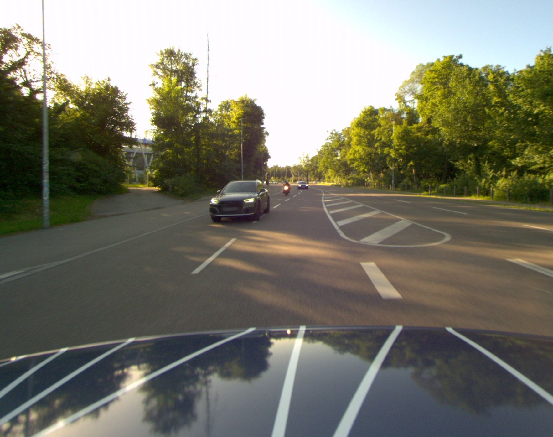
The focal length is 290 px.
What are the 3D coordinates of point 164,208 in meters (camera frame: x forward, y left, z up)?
(21.00, 7.75, 0.84)

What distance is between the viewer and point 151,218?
586 inches

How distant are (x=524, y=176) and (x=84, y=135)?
123 feet

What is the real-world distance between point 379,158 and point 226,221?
40.1 meters

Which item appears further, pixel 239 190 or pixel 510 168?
pixel 510 168

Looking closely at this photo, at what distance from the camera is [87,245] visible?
8.90m

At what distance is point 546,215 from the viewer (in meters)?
10.4

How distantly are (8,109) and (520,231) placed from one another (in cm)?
2106

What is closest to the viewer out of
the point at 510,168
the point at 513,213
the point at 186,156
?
the point at 513,213

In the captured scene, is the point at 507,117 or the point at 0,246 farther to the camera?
the point at 507,117

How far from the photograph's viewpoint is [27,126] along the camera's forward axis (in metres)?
15.0

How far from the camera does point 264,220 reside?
12358 mm

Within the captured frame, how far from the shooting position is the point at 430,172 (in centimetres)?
3999

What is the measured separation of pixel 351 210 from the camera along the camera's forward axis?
1484 cm

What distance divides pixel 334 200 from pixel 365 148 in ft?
120

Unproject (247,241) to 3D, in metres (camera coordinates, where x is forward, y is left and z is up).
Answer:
(8.27, 0.75, -0.62)

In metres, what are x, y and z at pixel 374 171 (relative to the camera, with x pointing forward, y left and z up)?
(51.44, -18.67, 8.81)

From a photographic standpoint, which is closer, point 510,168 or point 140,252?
point 140,252

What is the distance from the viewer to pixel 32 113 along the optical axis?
16681mm

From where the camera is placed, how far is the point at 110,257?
7.43m

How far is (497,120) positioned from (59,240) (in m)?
24.7

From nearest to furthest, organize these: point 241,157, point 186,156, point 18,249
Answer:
point 18,249
point 186,156
point 241,157

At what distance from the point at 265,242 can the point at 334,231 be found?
248 centimetres
